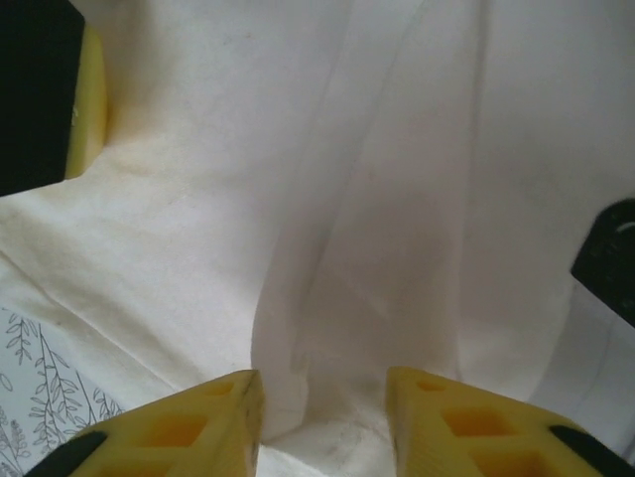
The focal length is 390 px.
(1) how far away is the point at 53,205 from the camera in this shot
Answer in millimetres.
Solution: 133 mm
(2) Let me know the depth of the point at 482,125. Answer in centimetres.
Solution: 9.9 cm
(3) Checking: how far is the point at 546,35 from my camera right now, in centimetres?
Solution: 9.2 cm
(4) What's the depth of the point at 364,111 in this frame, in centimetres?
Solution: 10.5 cm
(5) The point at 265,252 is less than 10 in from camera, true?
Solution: yes
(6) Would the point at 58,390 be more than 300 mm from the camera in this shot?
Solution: no
